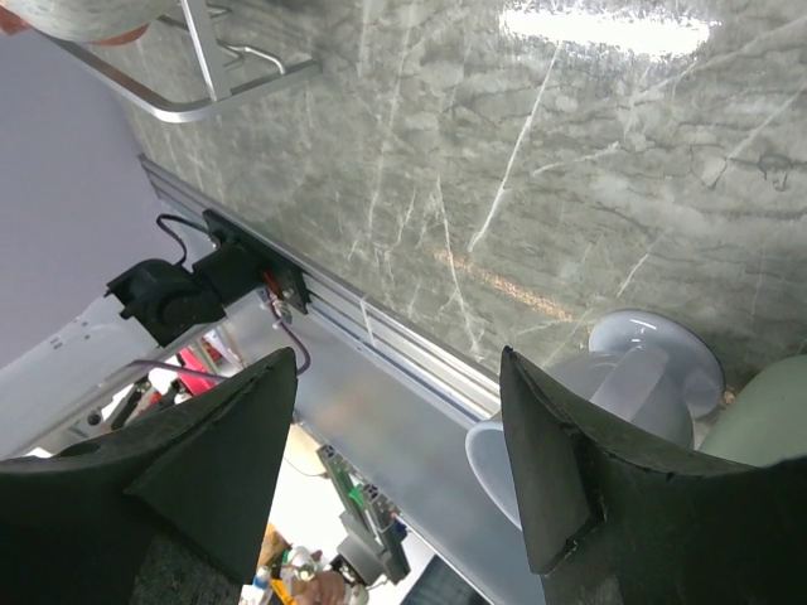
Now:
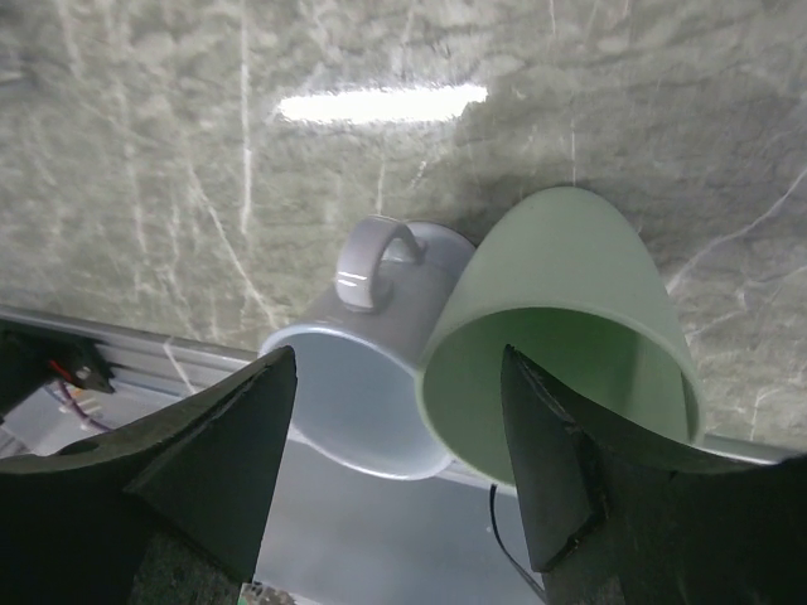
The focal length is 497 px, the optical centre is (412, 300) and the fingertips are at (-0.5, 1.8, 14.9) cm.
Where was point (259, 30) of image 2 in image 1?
[559, 93]
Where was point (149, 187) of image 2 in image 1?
[393, 181]
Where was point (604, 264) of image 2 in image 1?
out of view
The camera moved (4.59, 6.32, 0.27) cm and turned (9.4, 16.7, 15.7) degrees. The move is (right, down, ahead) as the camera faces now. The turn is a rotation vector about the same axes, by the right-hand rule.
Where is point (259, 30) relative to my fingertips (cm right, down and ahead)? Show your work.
In image 1: (559, 93)
Lens distortion: small
With the camera's turn undone = (559, 93) rotated by (-9.4, -16.7, -15.7) degrees = (362, 177)
Shift in y = 177 - 30 = 147 px
Pixels from centre = 177 - 300 = -123 px
Depth = (focal length * move down - pixels from centre * move ahead) / shift = (497 * 6.32 - (-123) * 0.27) / 147 = (3141.04 - (-33.21)) / 147 = 3174.25 / 147 = 21.6 cm
Right of the camera: about -6.8 cm
Down from the camera: about -11.9 cm
From the fingertips = (right, down, depth) - fingertips = (-6.8, -11.9, 21.6) - (-0.5, 1.8, 14.9) = (-6.3, -13.7, 6.7) cm
Between the fingers? no
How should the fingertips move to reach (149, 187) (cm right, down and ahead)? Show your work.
In image 1: (393, 181)
Lens distortion: small
With the camera's turn undone = (393, 181) rotated by (-9.4, -16.7, -15.7) degrees = (224, 290)
Shift in y = 290 - 187 = 103 px
Pixels from centre = 290 - 300 = -10 px
Depth = (focal length * move down - pixels from centre * move ahead) / shift = (497 * 6.32 - (-10) * 0.27) / 103 = (3141.04 - (-2.7)) / 103 = 3143.74 / 103 = 30.5 cm
Right of the camera: about -16.3 cm
Down from the camera: about -7.0 cm
From the fingertips = (right, down, depth) - fingertips = (-16.3, -7.0, 30.5) - (-0.5, 1.8, 14.9) = (-15.8, -8.8, 15.6) cm
Between the fingers? no
